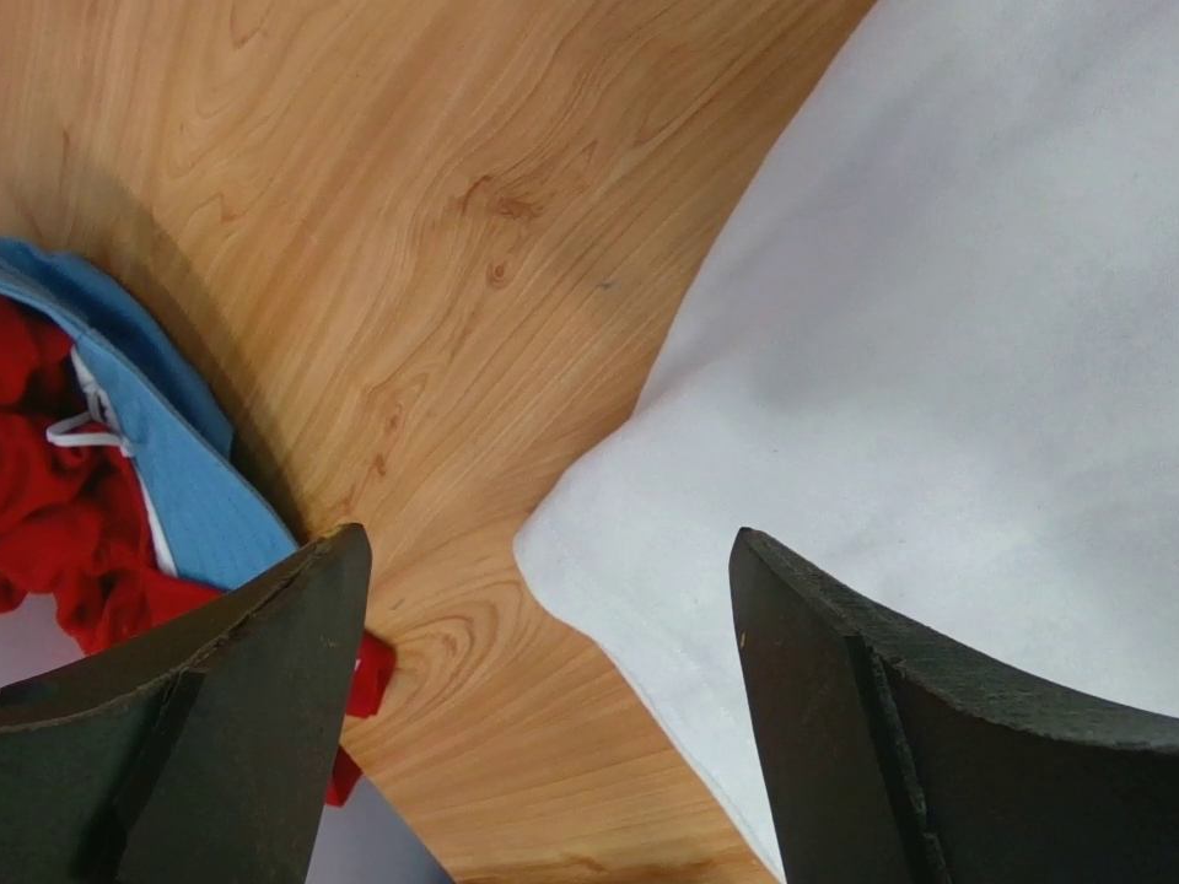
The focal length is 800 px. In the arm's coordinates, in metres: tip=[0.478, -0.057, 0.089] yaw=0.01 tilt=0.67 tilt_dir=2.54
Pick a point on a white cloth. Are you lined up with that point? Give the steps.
White cloth: pixel (988, 388)
Going straight down, the gripper lands at: (709, 408)
Gap right in the image ≈ 0.060 m
Gap up in the image ≈ 0.020 m
Image right, in the arm's axes = (cos(yaw), sin(yaw)) = (cos(0.01), sin(0.01)) = (1.000, 0.010)
Image up, in the arm's axes = (-sin(yaw), cos(yaw)) = (-0.010, 1.000)
Move = gap right × image right + gap up × image up = 0.060 × (1.000, 0.010) + 0.020 × (-0.010, 1.000) = (0.060, 0.021) m
Target = tip + move = (0.478, -0.057) + (0.060, 0.021) = (0.538, -0.036) m
Length of the move = √(0.060² + 0.021²) = 0.064 m
Lined up (within 0.02 m)? 0.064 ≥ 0.02, so no
